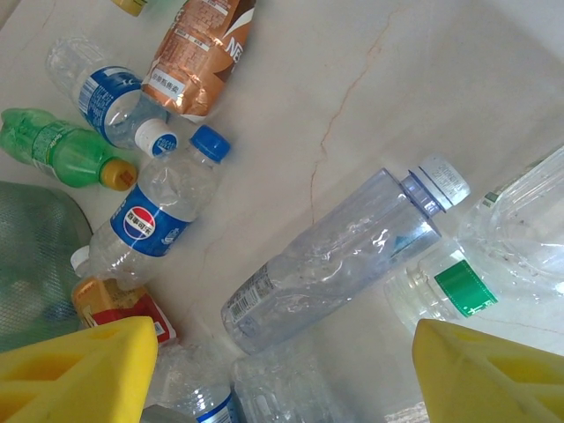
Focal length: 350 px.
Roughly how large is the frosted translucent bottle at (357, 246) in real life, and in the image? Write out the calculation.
Physical size: about 17.7 cm
Endpoints: (236, 343), (454, 169)
Size in pixels = sqrt((454 - 236)^2 + (343 - 169)^2) = 279 px
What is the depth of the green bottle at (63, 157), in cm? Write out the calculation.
Physical size: about 5.4 cm
Endpoints: (55, 177), (77, 127)
Size in pixels = sqrt((77 - 55)^2 + (177 - 127)^2) = 55 px
Depth = focal length * physical size / size in pixels = 350 * 5.4 / 55 = 34.4 cm
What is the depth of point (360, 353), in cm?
24.9
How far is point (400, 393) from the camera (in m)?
0.236
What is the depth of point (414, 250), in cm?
19.4
